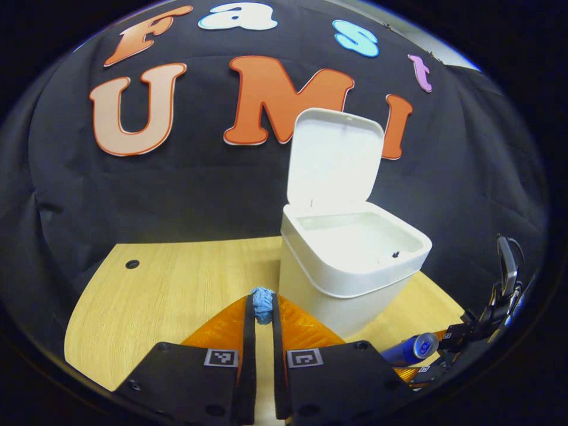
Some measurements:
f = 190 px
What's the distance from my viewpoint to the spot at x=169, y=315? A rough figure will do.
34 centimeters

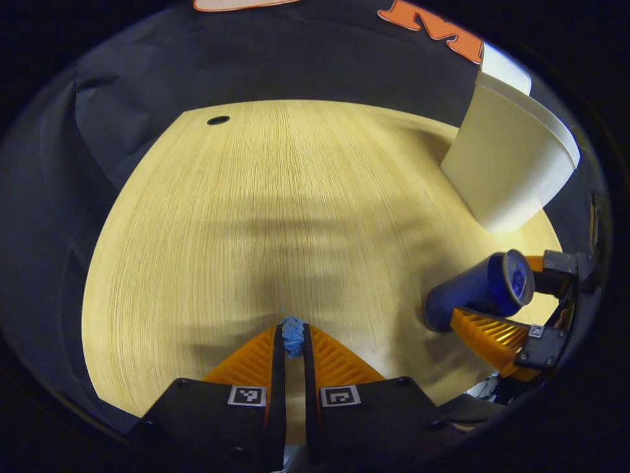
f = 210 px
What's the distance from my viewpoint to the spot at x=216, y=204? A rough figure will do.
24 centimeters

